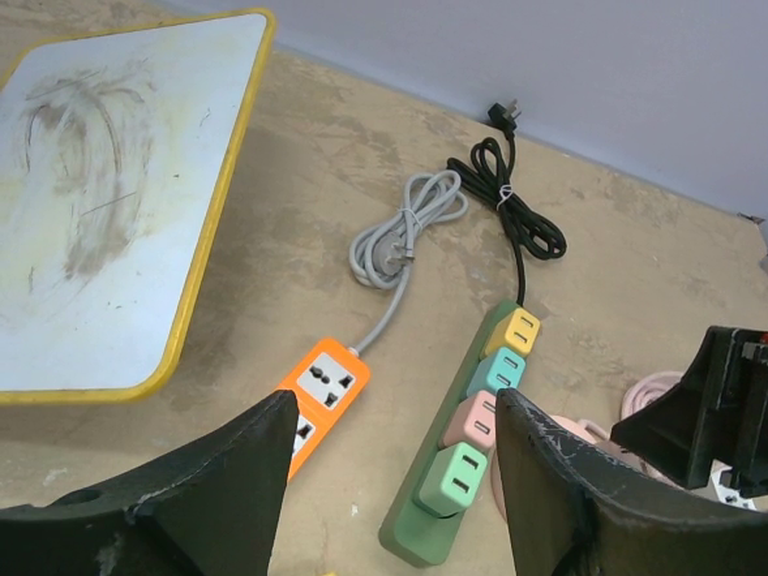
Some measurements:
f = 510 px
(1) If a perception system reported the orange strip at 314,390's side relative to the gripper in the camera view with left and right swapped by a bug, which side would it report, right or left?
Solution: Right.
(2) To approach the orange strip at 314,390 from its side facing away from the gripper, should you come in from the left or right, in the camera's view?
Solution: Left.
